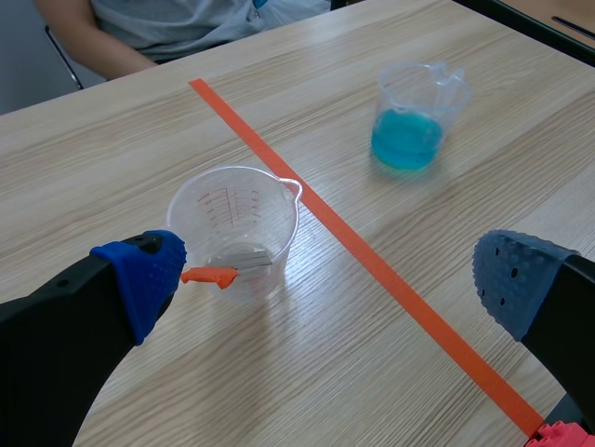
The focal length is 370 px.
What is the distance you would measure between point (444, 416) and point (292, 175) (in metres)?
0.27

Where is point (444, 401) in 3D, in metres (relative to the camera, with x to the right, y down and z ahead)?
(0.110, 0.130, 0.275)

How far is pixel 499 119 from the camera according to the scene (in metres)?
0.48

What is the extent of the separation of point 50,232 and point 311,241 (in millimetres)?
250

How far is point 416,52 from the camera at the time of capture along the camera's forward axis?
1.876ft

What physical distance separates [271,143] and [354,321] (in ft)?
0.76

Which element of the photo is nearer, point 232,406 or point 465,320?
point 232,406

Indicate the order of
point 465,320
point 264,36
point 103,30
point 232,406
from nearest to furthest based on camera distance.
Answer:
point 232,406, point 465,320, point 264,36, point 103,30

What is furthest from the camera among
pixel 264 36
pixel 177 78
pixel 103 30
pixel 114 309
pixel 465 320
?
pixel 103 30

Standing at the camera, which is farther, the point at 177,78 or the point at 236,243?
the point at 177,78

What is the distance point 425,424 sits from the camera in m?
0.27

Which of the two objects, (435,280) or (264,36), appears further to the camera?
(264,36)

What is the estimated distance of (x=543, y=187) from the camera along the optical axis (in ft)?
1.35

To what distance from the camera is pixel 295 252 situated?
13.60 inches

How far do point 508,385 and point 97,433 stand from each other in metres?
0.31

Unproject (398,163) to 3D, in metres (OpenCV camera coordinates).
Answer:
(0.108, -0.074, 0.403)

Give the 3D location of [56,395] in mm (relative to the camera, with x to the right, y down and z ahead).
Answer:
(-47, 31, 69)

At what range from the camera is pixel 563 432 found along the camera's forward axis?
23.8 centimetres

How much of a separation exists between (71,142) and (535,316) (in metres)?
0.48

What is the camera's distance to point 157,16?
70.2 centimetres

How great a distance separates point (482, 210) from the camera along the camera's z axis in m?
0.39

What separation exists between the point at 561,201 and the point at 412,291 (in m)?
0.22

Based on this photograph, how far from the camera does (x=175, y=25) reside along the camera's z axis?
2.359ft
